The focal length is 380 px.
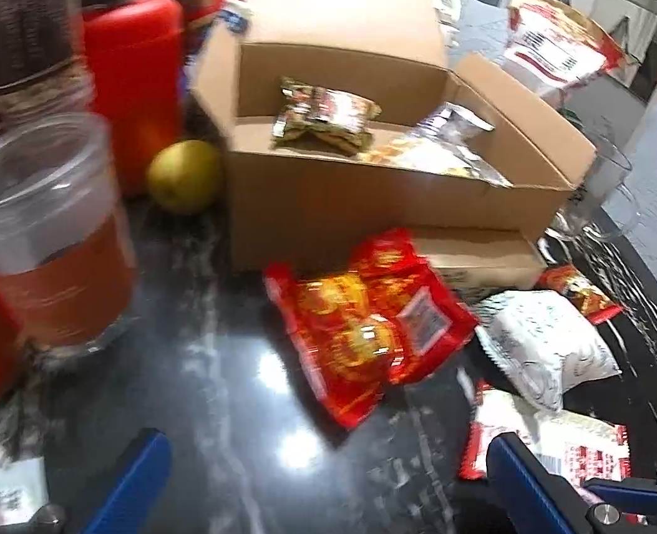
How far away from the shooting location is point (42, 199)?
120mm

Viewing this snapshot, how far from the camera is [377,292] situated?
0.693ft

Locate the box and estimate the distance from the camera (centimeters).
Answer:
(389, 192), 20.8 centimeters

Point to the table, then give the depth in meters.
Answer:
[233,335], 0.211 meters

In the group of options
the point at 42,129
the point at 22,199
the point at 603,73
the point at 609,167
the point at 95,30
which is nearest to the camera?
the point at 22,199

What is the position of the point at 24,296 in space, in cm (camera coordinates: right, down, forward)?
(-14.2, 0.8, 13.8)

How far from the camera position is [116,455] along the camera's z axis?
150mm

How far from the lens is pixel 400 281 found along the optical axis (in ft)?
0.680

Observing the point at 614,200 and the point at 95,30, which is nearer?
the point at 95,30

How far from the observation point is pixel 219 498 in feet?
0.484

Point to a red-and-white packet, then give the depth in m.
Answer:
(564, 448), 0.179 m

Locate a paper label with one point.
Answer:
(9, 491)

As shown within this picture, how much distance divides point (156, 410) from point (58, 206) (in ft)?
0.364

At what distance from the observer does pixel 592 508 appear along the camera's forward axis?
2.31 inches

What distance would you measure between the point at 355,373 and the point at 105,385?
5.28 inches

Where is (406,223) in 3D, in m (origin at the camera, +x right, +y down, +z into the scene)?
(0.047, -0.027, 0.229)

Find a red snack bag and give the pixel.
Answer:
(377,323)

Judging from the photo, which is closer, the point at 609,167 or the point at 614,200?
the point at 609,167

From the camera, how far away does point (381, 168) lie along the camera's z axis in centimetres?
19.5

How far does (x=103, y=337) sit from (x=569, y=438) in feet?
0.925

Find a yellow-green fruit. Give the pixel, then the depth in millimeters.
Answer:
(186, 176), 241 millimeters

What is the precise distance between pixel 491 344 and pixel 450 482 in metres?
0.088

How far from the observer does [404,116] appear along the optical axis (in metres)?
0.430
